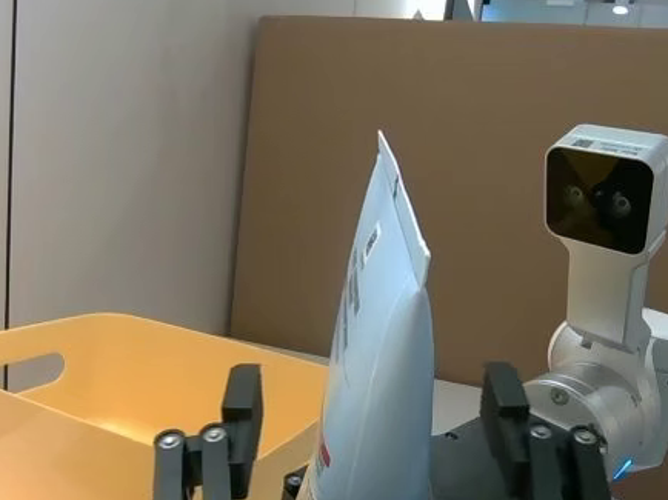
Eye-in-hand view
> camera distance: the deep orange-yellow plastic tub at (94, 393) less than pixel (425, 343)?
no
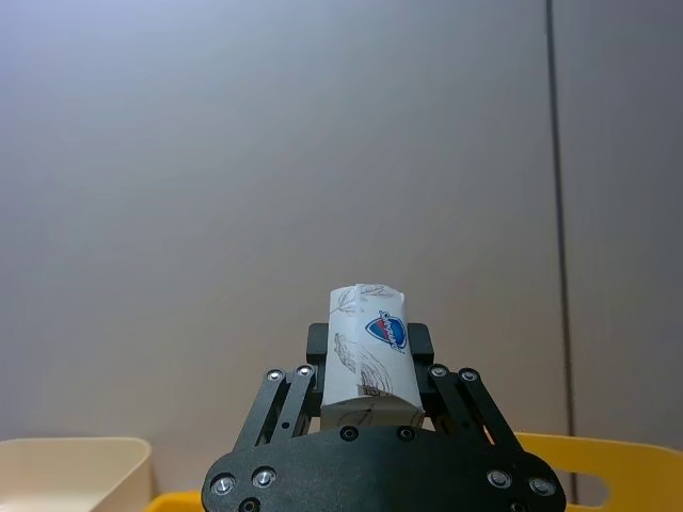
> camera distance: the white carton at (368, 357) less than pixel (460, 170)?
yes
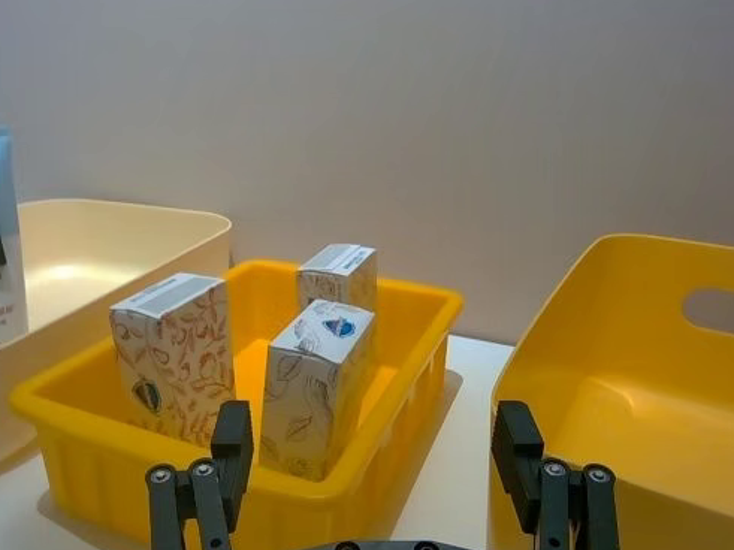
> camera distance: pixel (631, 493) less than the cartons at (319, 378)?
yes
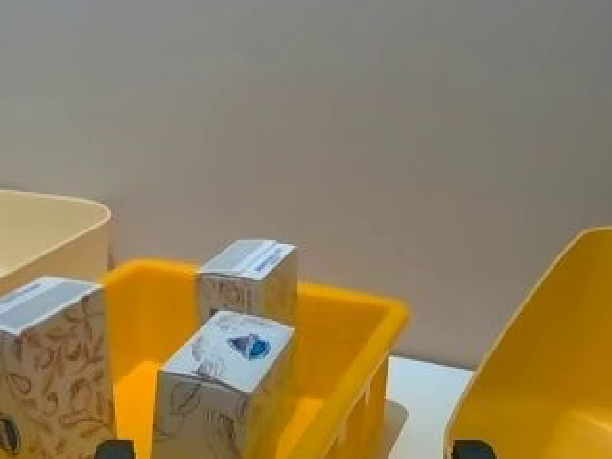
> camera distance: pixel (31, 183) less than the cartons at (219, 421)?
no
